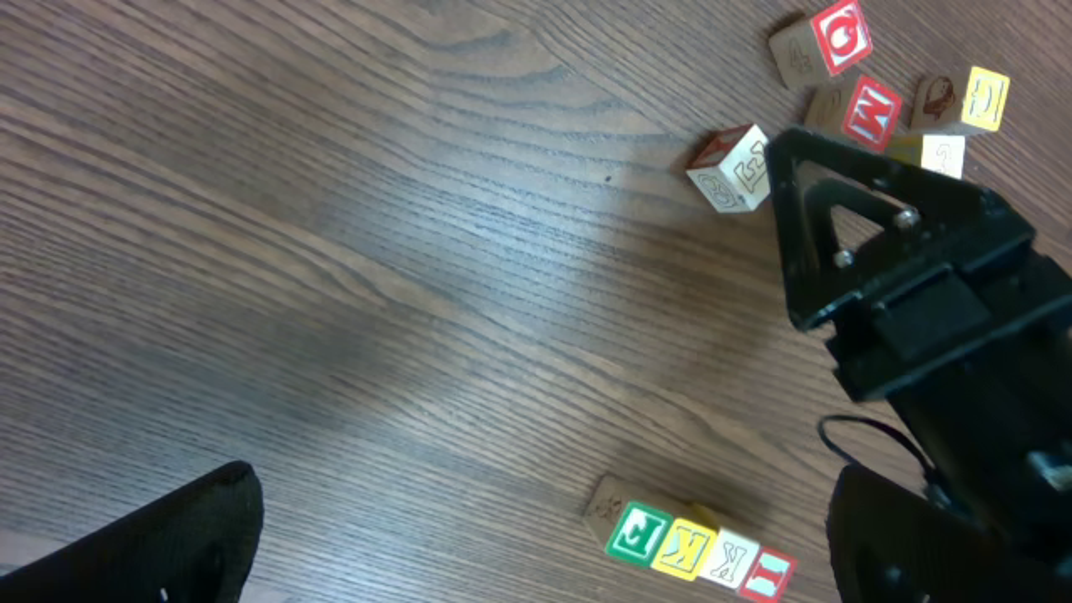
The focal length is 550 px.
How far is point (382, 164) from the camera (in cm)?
24.0
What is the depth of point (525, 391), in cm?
27.5
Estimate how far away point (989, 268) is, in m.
0.164
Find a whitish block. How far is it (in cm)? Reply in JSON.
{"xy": [932, 151], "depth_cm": 29.2}
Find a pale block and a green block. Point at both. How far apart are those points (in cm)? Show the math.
Pale block: at (727, 170), depth ≈ 25.7 cm
Green block: at (642, 528), depth ≈ 27.1 cm
Gap across the image ≈ 18.0 cm
Depth gap = 27.1 - 25.7 = 1.4 cm
Straight-line distance = √(gap across the image² + depth gap²) = √(18.0² + 1.4²) = 18.1 cm
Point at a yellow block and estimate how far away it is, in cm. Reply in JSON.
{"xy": [687, 546], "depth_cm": 28.1}
